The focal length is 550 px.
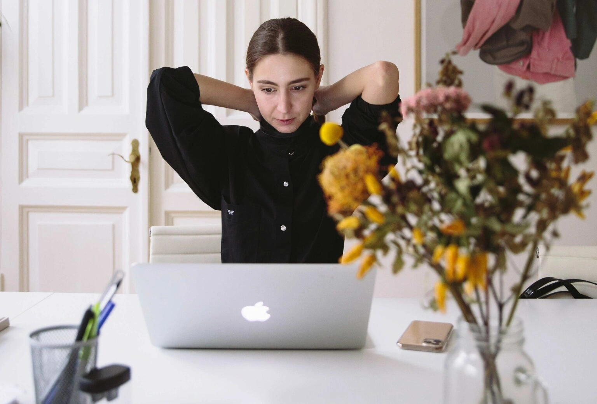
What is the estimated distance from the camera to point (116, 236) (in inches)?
106

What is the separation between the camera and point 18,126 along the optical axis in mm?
2668

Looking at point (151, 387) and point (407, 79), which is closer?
point (151, 387)

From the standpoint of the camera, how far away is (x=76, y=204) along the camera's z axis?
2.67 metres

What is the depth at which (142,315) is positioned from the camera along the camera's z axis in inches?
47.4

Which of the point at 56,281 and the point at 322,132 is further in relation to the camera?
the point at 56,281

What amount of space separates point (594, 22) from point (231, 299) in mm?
2361

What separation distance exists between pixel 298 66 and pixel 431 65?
134cm

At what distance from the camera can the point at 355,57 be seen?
2.58m

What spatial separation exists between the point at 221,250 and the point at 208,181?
232mm

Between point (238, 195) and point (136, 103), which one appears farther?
point (136, 103)

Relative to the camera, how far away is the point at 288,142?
157 centimetres

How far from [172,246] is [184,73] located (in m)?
0.54

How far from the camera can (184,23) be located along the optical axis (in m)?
2.61

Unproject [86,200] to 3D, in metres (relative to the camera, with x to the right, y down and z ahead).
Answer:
(-1.02, -0.01, 2.67)

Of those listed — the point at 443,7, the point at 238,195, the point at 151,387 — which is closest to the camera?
the point at 151,387

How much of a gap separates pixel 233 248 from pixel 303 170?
0.98 feet

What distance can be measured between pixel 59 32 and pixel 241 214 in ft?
5.58

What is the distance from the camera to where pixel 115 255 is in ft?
8.86

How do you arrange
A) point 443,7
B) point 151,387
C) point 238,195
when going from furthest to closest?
point 443,7 → point 238,195 → point 151,387

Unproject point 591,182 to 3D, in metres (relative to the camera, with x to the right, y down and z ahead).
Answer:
(1.35, -0.09, 2.55)

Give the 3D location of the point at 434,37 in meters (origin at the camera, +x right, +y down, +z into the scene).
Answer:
(0.62, -0.75, 2.54)

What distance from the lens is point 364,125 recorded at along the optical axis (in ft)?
4.91
